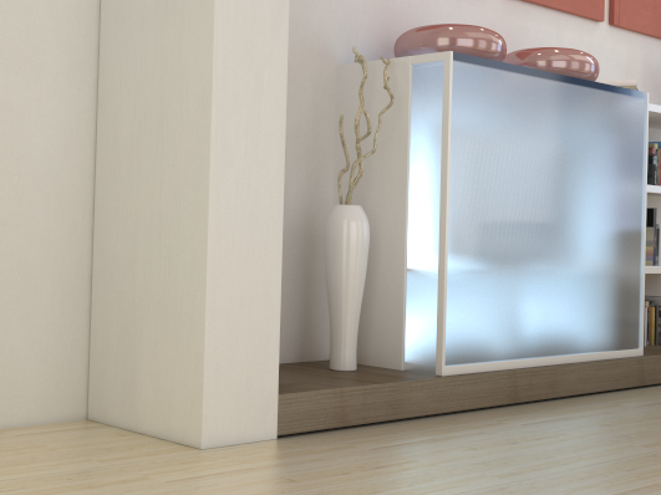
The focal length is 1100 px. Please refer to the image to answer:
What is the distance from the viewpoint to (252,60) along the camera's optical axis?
391 cm

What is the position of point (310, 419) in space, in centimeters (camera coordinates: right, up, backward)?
(-8, -65, -417)

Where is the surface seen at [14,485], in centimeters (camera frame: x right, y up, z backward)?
(-91, -69, -316)

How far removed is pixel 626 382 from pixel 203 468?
298cm

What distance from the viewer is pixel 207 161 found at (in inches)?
150

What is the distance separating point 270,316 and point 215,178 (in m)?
0.56

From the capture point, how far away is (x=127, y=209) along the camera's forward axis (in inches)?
163

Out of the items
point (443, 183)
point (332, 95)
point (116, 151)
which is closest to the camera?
point (116, 151)

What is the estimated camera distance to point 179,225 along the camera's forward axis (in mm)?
3904

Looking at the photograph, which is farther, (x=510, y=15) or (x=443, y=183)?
(x=510, y=15)

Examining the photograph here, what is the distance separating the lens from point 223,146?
3.83 m

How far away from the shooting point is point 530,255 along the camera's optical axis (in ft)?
17.1

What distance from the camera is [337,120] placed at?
5215mm

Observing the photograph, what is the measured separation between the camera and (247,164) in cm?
391

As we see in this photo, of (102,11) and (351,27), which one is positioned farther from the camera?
(351,27)

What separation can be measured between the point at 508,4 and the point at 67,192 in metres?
3.03

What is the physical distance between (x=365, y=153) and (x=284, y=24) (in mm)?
1185

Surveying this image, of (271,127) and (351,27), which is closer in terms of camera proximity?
(271,127)

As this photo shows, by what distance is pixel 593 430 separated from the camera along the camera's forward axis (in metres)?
4.50

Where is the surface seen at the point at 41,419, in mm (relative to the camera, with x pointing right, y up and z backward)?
(-1099, -656, -4167)

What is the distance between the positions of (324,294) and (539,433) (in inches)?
50.4

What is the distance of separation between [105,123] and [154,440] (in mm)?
1242

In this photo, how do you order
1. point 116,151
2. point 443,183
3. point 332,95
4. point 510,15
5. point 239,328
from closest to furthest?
point 239,328 → point 116,151 → point 443,183 → point 332,95 → point 510,15
